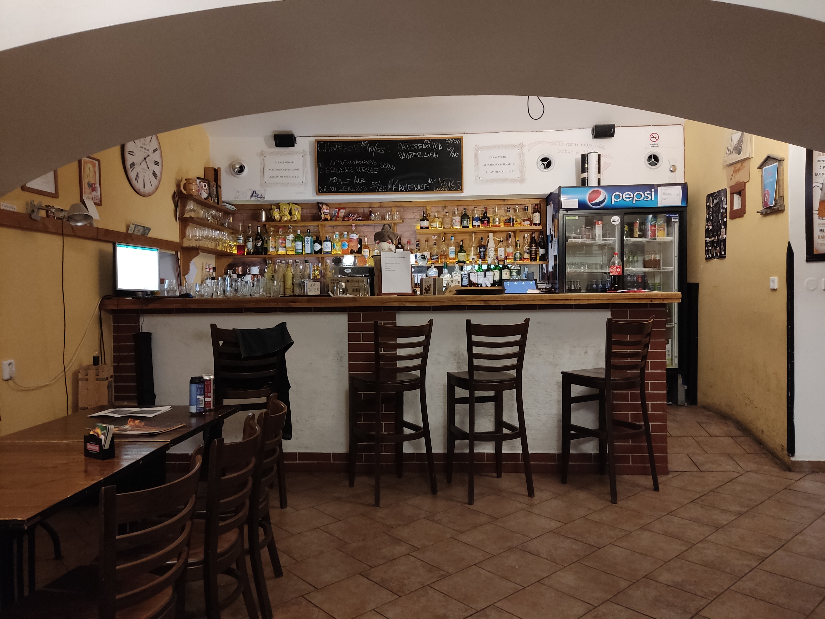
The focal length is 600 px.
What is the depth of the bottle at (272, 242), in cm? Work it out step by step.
Endpoints: (271, 227), (272, 254)
Real size ~ 30.4 cm
Size in the image = sqrt((272 - 271)**2 + (254 - 227)**2) = 27 px
Depth = focal length * real size / size in the image = 600 * 30.4 / 27 = 675.6 cm
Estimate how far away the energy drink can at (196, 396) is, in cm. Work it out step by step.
Endpoints: (196, 376), (196, 412)
Real size ~ 16.7 cm
Size in the image = 412 - 376 = 36 px
Depth = focal length * real size / size in the image = 600 * 16.7 / 36 = 278.3 cm
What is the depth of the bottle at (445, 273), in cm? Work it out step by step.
Endpoints: (446, 261), (443, 289)
Real size ~ 26.7 cm
Size in the image = sqrt((446 - 443)**2 + (289 - 261)**2) = 28 px
Depth = focal length * real size / size in the image = 600 * 26.7 / 28 = 572.1 cm
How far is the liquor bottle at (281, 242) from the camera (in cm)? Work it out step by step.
Endpoints: (281, 226), (281, 254)
Real size ~ 30.6 cm
Size in the image = 254 - 226 = 28 px
Depth = focal length * real size / size in the image = 600 * 30.6 / 28 = 655.7 cm
